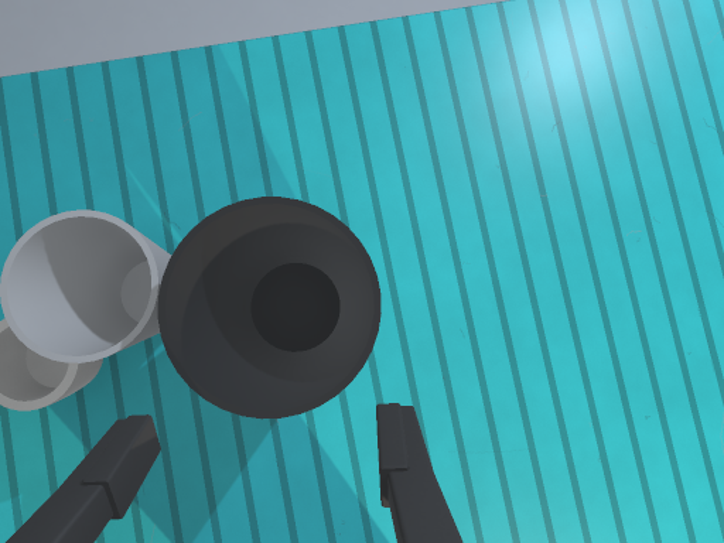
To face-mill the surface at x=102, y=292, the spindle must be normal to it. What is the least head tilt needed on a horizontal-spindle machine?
around 7 degrees
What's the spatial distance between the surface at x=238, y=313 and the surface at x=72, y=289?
around 3.4 inches
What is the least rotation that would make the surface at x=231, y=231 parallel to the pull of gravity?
around 7 degrees
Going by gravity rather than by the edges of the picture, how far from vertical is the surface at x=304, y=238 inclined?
around 7 degrees
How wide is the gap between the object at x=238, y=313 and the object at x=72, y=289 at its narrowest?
around 0.5 inches
